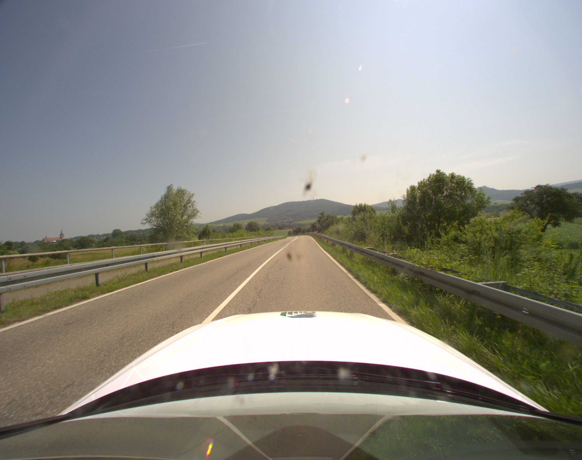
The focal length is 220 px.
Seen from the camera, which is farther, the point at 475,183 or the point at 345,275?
the point at 475,183

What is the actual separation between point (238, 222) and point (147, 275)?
129 ft

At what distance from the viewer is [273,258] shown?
36.7ft

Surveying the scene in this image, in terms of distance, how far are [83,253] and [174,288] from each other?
882 centimetres

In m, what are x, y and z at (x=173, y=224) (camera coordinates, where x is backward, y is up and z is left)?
(-25.22, 0.47, 14.03)

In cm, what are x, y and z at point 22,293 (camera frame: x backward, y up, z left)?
(-652, -190, 815)

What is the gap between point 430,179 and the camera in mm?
11958

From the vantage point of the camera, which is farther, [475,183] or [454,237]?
[475,183]

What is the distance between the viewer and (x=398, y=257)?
5190 mm

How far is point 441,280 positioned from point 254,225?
193ft

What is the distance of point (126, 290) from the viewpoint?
18.0ft

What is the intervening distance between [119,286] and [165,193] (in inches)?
845

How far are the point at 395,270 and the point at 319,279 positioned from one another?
2.14m

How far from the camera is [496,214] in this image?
8.98 m

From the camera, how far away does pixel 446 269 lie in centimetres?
374

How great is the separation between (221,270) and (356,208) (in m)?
23.3

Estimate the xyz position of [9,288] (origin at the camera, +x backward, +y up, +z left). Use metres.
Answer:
(-4.11, -1.12, 5.40)

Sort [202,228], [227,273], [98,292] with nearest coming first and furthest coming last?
[98,292] < [227,273] < [202,228]

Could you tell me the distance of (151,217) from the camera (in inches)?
1011

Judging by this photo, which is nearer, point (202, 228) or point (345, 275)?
point (345, 275)

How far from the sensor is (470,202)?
10825 millimetres

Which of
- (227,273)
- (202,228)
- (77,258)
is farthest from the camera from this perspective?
(202,228)

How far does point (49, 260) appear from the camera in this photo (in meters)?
9.23
